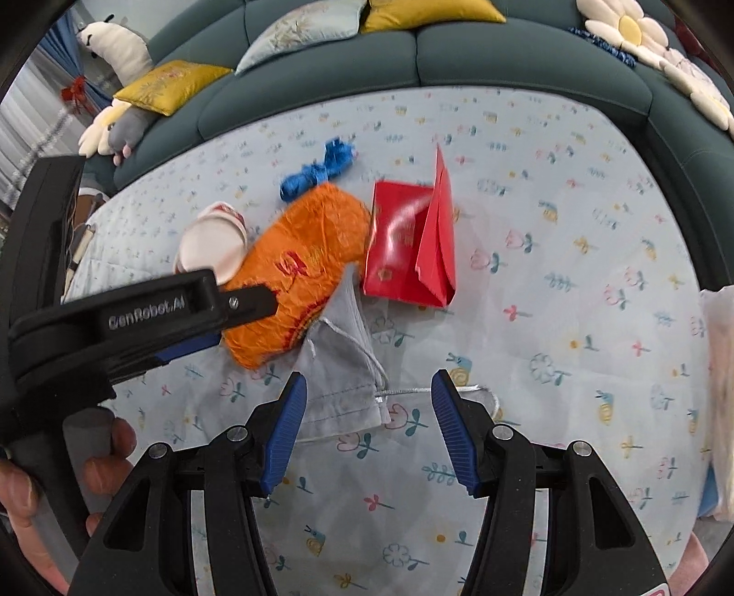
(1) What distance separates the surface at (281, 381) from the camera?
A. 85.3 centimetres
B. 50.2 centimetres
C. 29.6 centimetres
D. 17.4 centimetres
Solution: D
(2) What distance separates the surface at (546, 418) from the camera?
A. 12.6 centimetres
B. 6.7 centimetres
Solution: A
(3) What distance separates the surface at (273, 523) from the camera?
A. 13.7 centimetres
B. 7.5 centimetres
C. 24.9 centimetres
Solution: A
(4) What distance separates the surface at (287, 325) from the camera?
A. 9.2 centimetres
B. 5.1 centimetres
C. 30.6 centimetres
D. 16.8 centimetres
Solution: D
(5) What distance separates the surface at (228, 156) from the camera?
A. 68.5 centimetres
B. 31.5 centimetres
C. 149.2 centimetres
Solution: B
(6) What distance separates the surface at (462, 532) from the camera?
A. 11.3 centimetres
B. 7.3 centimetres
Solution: A
